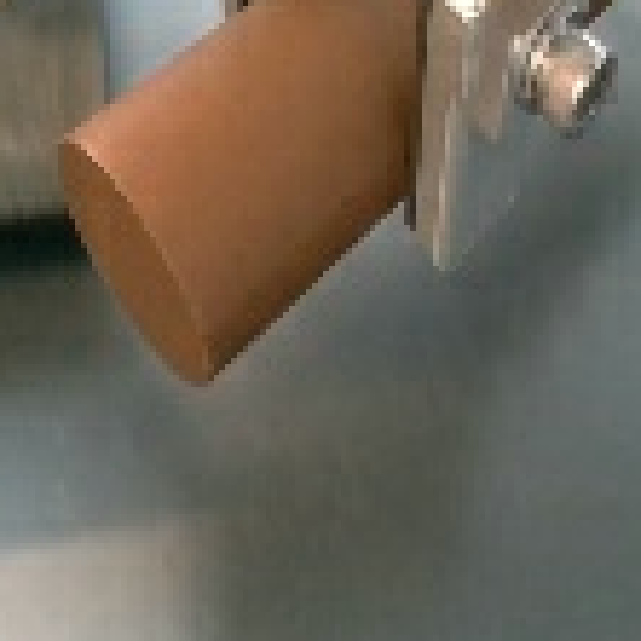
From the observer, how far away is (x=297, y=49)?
12.6cm

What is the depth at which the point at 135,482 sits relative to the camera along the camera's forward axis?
0.16 metres

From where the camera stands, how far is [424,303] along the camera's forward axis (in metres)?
0.18

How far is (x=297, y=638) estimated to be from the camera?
0.484ft

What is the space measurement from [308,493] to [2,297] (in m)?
0.07

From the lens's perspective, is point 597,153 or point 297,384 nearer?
point 297,384

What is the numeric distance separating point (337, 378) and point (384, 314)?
14 millimetres

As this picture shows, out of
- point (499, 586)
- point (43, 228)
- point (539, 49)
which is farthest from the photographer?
point (43, 228)

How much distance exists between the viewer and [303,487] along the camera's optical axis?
15.9 centimetres

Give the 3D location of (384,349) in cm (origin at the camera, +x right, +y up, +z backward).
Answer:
(1.2, -0.4, -17.3)

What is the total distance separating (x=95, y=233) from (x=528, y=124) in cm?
6.2

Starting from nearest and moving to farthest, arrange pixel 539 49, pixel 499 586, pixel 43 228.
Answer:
pixel 539 49, pixel 499 586, pixel 43 228

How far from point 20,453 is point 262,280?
0.215ft

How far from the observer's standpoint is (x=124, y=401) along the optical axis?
0.544ft

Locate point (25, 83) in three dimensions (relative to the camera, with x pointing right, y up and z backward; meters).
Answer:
(-0.063, 0.038, -0.192)

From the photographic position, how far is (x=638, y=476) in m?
0.16

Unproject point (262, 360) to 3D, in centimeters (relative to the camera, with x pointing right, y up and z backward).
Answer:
(-1.1, -0.6, -17.1)

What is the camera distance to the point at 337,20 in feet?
0.42

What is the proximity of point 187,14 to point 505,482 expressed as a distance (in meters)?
0.11

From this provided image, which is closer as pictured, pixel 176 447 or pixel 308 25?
pixel 308 25

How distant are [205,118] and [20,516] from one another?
6.9 cm

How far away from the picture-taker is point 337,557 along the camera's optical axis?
0.15 metres

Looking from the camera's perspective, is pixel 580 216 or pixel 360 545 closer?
pixel 360 545
